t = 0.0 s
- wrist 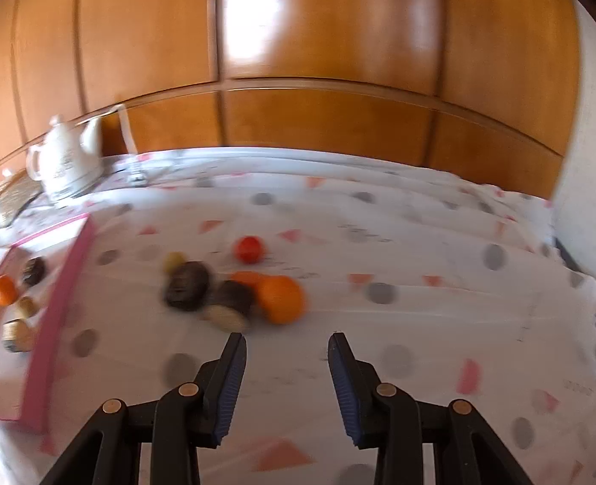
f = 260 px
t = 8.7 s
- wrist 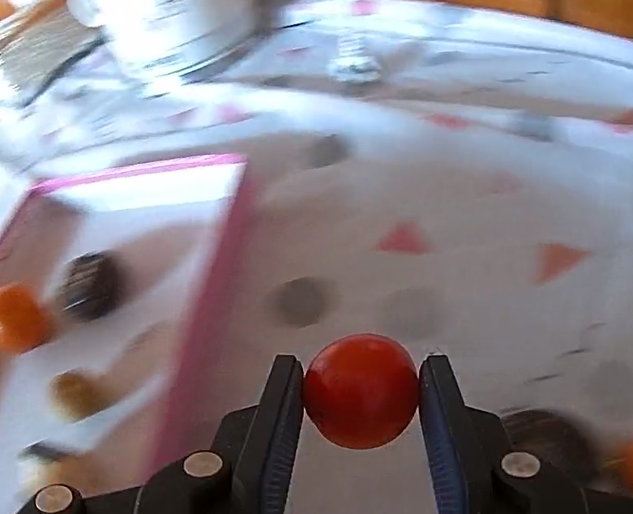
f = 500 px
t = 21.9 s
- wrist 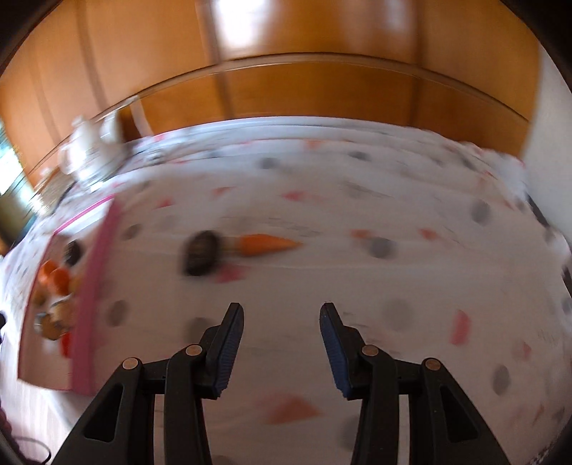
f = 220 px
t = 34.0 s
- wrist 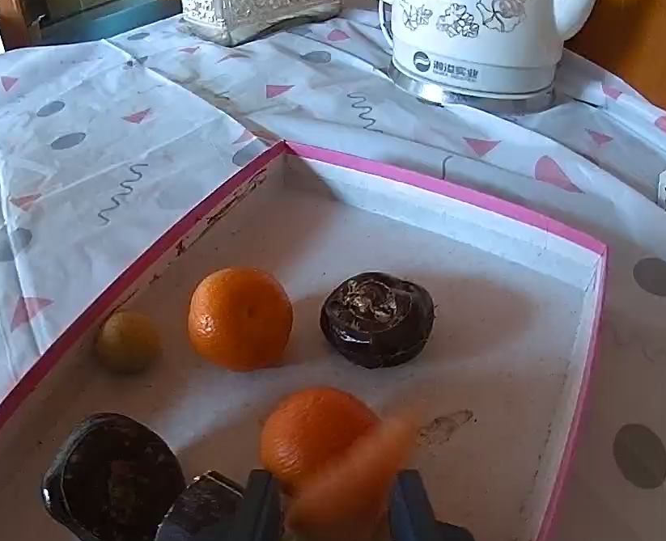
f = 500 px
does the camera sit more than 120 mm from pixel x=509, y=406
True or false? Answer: true
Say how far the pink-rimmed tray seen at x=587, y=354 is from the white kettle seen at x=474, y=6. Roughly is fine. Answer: 278 mm
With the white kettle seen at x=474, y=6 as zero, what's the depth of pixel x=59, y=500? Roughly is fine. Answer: -202 mm
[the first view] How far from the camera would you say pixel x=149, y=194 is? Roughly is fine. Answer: 352 mm
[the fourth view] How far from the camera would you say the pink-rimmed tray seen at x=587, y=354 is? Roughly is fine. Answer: 169 mm
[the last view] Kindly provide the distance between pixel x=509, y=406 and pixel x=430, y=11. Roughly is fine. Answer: 303 mm
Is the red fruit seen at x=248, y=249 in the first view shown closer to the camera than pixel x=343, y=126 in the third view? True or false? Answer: true
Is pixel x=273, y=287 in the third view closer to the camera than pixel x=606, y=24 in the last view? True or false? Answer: true
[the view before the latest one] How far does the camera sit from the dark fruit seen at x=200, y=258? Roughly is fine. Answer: 185 mm
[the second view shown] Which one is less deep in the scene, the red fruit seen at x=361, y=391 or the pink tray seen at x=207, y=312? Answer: the red fruit
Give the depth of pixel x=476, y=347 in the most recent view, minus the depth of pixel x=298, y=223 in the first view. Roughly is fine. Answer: -113 mm
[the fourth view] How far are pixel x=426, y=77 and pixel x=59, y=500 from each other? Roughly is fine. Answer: 385 mm
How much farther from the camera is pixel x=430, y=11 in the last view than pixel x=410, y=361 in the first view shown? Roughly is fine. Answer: 169 mm
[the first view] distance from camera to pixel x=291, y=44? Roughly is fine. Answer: 353 mm
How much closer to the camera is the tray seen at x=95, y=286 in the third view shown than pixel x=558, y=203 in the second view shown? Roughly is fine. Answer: 71 mm
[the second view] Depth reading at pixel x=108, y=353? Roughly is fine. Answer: 252 mm
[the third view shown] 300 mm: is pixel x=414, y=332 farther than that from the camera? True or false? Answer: false
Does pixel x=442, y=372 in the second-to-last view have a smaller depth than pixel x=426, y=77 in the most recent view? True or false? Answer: true
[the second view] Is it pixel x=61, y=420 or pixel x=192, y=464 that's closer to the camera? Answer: pixel x=192, y=464
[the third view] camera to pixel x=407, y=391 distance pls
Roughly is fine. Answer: 60 mm
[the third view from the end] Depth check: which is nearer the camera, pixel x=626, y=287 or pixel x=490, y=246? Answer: pixel x=626, y=287
